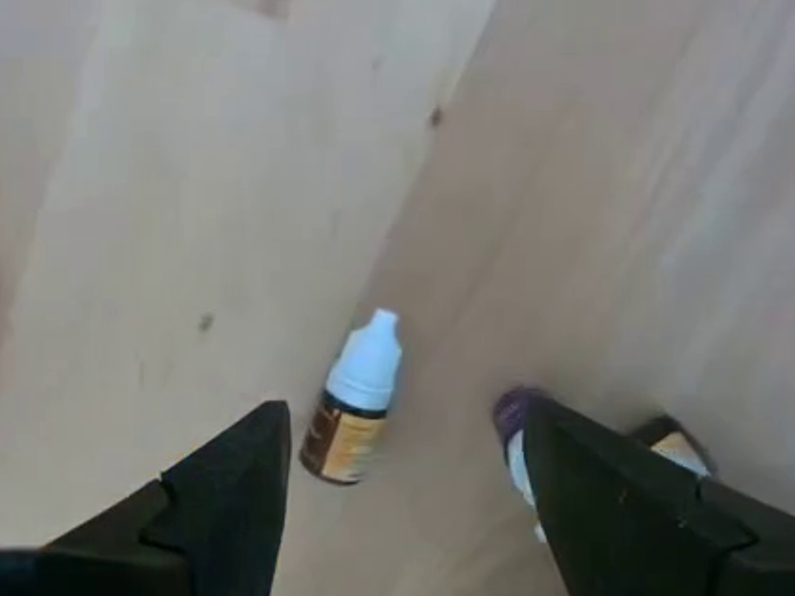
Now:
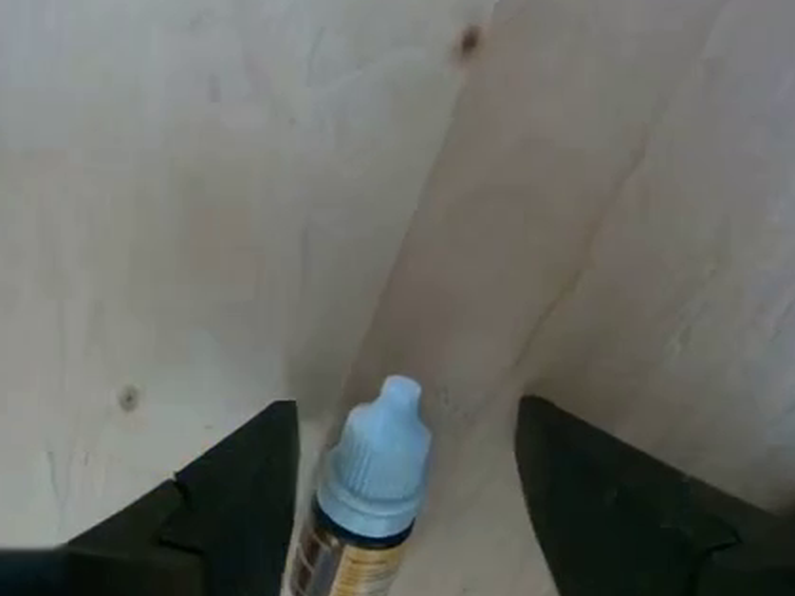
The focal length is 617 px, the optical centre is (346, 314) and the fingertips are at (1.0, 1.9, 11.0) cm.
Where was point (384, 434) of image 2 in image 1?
[372, 347]
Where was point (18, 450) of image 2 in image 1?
[122, 356]
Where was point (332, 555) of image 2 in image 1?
[333, 422]
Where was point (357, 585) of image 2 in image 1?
[350, 447]
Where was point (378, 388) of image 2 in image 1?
[370, 318]
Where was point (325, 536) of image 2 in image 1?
[330, 409]
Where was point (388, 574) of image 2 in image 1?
[373, 440]
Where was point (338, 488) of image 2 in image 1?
[342, 377]
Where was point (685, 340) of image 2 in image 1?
[560, 300]
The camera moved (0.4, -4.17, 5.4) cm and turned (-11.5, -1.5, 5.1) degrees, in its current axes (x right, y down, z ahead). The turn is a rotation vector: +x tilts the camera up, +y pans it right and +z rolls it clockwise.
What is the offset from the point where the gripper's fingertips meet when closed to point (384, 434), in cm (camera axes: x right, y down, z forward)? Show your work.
Same point in image 1: (372, 347)
Lens distortion: small
Without the rotation = (372, 347) rotated by (11.5, 1.5, -5.1) degrees = (386, 219)
Parallax in y = 219 - 434 = -215 px
Pixels from centre = 219 - 314 = -95 px
Depth = (focal length * move down - pixels from centre * move ahead) / parallax = (617 * (-4.17) - (-95) * 5.4) / (-215) = (-2572.89 - (-513)) / (-215) = -2059.89 / (-215) = 9.6 cm
Right of the camera = (x - centre x) * depth / focal length = (384 - 346) * 9.6 / 617 = 0.6 cm
Down from the camera = (y - centre y) * depth / focal length = (434 - 314) * 9.6 / 617 = 1.9 cm
From the fingertips = (right, down, depth) - fingertips = (0.6, 1.9, 9.6) - (1.0, 1.9, 11.0) = (-0.4, 0.0, -1.4) cm
Would closing now pinch that exact spot? yes
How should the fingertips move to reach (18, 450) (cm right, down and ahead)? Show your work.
Same point in image 1: (122, 356)
Lens distortion: small
Without the rotation = (122, 356) rotated by (11.5, 1.5, -5.1) degrees = (138, 251)
Parallax in y = 251 - 450 = -199 px
Pixels from centre = 251 - 314 = -63 px
Depth = (focal length * move down - pixels from centre * move ahead) / parallax = (617 * (-4.17) - (-63) * 5.4) / (-199) = (-2572.89 - (-340.2)) / (-199) = -2232.69 / (-199) = 11.2 cm
Right of the camera = (x - centre x) * depth / focal length = (18 - 346) * 11.2 / 617 = -6.0 cm
Down from the camera = (y - centre y) * depth / focal length = (450 - 314) * 11.2 / 617 = 2.5 cm
From the fingertips = (right, down, depth) - fingertips = (-6.0, 2.5, 11.2) - (1.0, 1.9, 11.0) = (-7.0, 0.6, 0.2) cm
Would closing now pinch that exact spot? no
